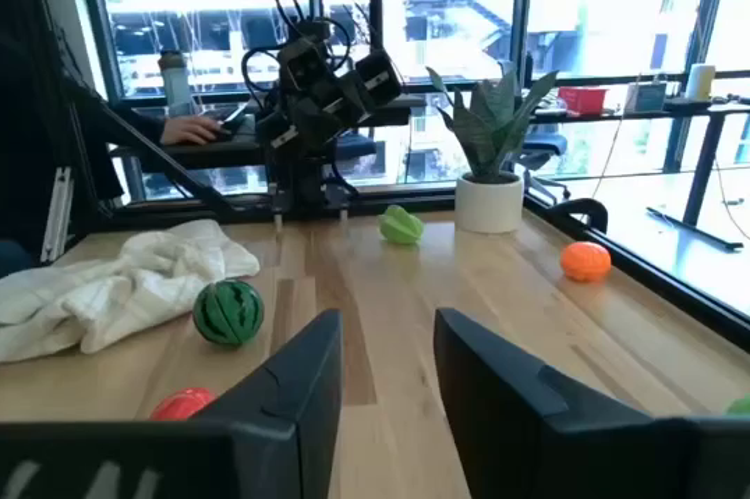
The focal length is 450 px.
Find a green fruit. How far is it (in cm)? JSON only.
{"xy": [229, 303], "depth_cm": 40.3}
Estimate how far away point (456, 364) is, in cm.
8.7
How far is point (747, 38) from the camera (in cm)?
310.3
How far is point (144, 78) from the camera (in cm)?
321.9
